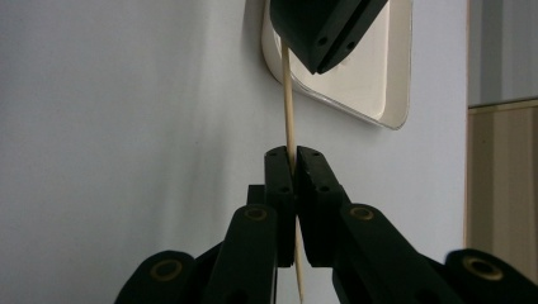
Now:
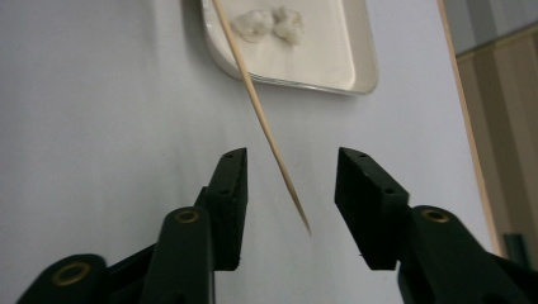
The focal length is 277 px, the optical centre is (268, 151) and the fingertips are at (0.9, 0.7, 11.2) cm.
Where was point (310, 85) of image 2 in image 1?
[344, 106]
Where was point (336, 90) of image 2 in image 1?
[368, 118]
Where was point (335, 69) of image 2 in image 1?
[369, 96]
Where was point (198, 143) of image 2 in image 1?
[231, 139]
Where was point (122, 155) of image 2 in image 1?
[157, 133]
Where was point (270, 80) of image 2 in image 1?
[312, 92]
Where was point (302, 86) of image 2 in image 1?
[337, 106]
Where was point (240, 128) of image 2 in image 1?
[271, 134]
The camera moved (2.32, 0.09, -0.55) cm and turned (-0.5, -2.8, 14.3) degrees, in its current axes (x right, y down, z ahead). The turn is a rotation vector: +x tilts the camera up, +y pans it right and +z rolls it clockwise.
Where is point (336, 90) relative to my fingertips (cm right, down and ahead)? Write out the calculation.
In image 1: (368, 118)
Lens distortion: small
Corrected for the turn = (368, 118) rotated by (0.5, 2.8, -14.3) degrees = (372, 89)
Disparity in x = 372 − 336 = 36 px
Pixels from centre = 372 − 268 = 104 px
Depth = (focal length × move right − pixels from centre × move ahead) / disparity = (277 × 2.32 − 104 × (-0.55)) / 36 = (642.64 − (-57.2)) / 36 = 699.84 / 36 = 19.4 cm
Right of the camera = (x − centre x) × depth / focal length = (336 − 268) × 19.4 / 277 = 4.8 cm
Down from the camera = (y − centre y) × depth / focal length = (90 − 151) × 19.4 / 277 = -4.3 cm
From the fingertips = (right, down, depth) − fingertips = (4.8, -4.3, 19.4) − (0.9, 0.7, 11.2) = (3.9, -5.0, 8.2) cm
Is that point where the fingertips would close? no
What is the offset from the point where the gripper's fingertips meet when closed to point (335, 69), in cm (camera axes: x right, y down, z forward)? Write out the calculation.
In image 1: (369, 96)
Lens distortion: small
Corrected for the turn = (369, 96) rotated by (0.5, 2.8, -14.3) degrees = (367, 67)
Disparity in x = 367 − 335 = 32 px
Pixels from centre = 367 − 268 = 99 px
Depth = (focal length × move right − pixels from centre × move ahead) / disparity = (277 × 2.32 − 99 × (-0.55)) / 32 = (642.64 − (-54.45)) / 32 = 697.09 / 32 = 21.8 cm
Right of the camera = (x − centre x) × depth / focal length = (335 − 268) × 21.8 / 277 = 5.3 cm
Down from the camera = (y − centre y) × depth / focal length = (69 − 151) × 21.8 / 277 = -6.5 cm
From the fingertips = (right, down, depth) − fingertips = (5.3, -6.5, 21.8) − (0.9, 0.7, 11.2) = (4.4, -7.2, 10.6) cm
Is that point where the fingertips would close? no
